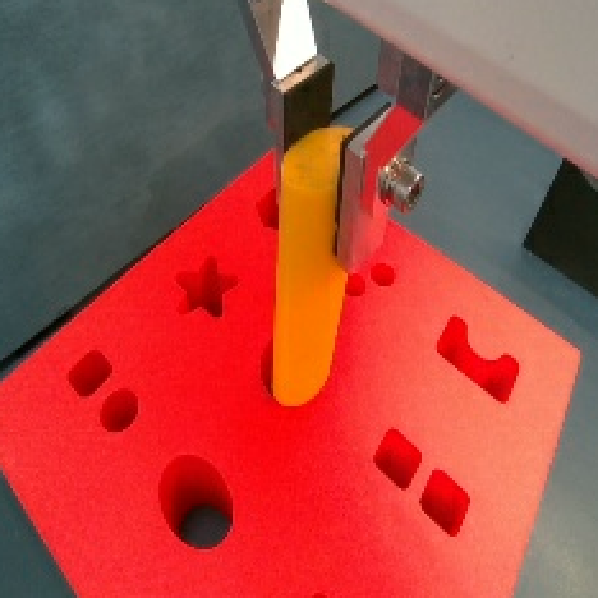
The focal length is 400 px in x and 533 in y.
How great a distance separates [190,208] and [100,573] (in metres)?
0.223

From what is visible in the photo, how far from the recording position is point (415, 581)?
16.3 centimetres

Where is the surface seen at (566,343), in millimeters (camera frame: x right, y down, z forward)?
(153, 19, 227)

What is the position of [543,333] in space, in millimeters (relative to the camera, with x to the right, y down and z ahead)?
(142, 15, 230)

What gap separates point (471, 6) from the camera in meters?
0.064

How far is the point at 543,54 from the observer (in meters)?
0.060

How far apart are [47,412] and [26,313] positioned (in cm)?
10.1

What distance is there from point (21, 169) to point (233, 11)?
200mm

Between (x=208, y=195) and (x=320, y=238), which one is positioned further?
(x=208, y=195)

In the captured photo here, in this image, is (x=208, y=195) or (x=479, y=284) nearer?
(x=479, y=284)

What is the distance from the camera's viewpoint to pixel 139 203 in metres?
0.310

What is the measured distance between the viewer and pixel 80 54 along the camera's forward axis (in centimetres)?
28.5

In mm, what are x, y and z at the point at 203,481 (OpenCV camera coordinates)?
(-49, 69, 202)

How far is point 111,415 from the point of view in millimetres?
202

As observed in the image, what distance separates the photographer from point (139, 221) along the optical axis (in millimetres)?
310

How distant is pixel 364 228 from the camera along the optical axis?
127 millimetres

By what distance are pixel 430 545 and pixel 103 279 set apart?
0.253m

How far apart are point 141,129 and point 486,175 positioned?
0.317 meters

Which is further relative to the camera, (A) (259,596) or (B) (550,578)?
(B) (550,578)

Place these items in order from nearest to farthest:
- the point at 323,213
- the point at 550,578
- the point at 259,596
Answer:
the point at 323,213 < the point at 259,596 < the point at 550,578

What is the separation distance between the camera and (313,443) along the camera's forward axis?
19.1 centimetres

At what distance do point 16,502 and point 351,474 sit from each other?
185 millimetres

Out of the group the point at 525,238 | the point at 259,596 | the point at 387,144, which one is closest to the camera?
the point at 387,144
